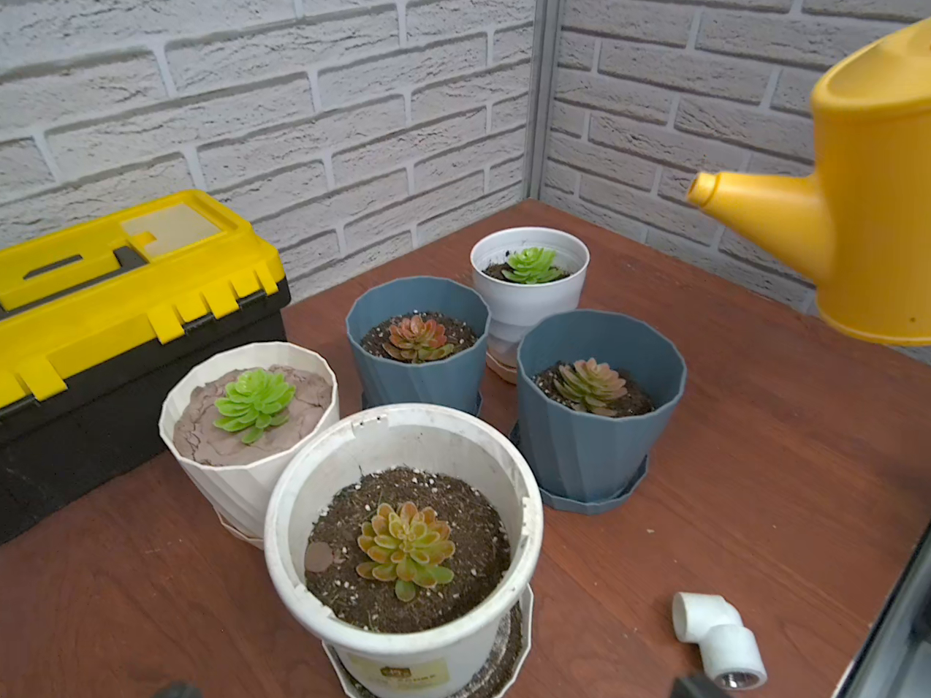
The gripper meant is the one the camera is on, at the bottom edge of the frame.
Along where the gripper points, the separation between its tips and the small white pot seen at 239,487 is 24.2 cm.
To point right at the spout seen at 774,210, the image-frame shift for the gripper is up.
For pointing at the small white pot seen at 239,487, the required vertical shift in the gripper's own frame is down.
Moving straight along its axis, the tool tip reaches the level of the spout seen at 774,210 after 22.4 cm.
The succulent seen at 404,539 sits 21.5 cm from the gripper's fingertips.
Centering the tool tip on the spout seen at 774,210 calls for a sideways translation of 18.3 cm to the right.
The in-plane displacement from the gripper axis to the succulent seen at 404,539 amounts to 2.2 cm to the left and 11.6 cm down.
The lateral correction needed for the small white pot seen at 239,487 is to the left.
